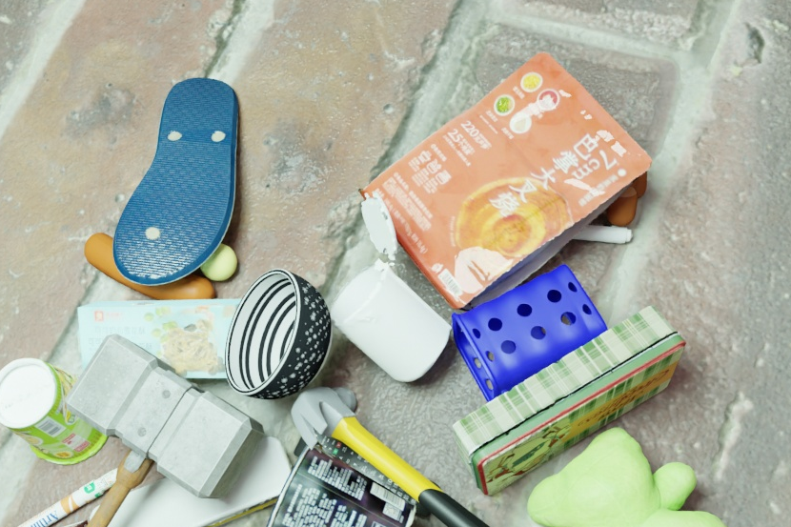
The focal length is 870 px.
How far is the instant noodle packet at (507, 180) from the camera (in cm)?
83.4
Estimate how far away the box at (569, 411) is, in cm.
77.0
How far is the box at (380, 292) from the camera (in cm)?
82.1
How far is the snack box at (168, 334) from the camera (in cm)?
89.5
